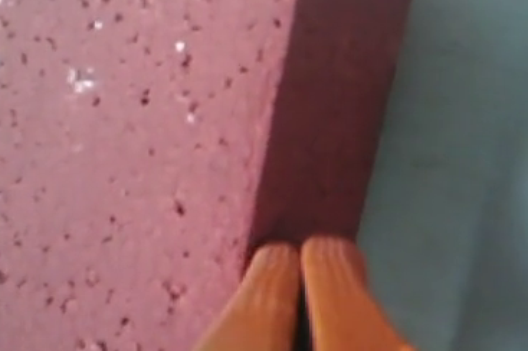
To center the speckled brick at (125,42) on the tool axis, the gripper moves 3 cm left and 4 cm up.
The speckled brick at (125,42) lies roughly 5 cm from the fingertips.
